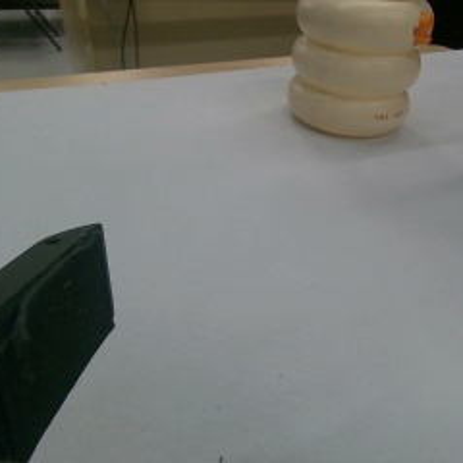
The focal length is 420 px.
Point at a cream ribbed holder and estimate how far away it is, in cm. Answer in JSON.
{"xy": [355, 56], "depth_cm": 30.1}
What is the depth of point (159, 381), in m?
0.154
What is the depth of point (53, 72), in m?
2.438
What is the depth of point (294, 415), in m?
0.148
